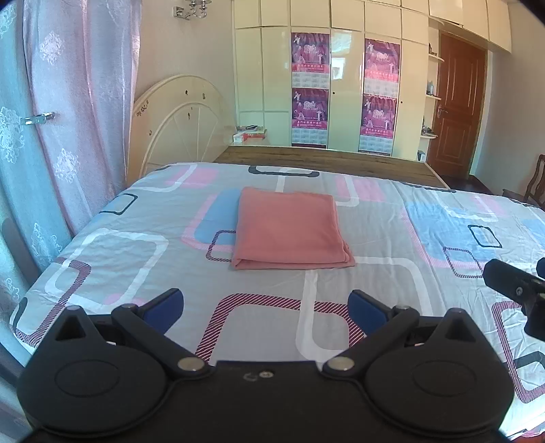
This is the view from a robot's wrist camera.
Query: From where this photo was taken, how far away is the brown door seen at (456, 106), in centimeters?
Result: 240.3 centimeters
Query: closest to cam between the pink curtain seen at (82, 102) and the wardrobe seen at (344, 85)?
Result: the pink curtain
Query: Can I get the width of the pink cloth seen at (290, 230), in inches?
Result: 9.1 inches
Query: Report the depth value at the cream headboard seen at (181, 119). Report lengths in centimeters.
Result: 142.0 centimeters
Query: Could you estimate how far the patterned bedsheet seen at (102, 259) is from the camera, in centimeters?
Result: 50.4 centimeters
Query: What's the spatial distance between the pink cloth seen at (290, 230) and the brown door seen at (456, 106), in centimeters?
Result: 356.6 centimeters
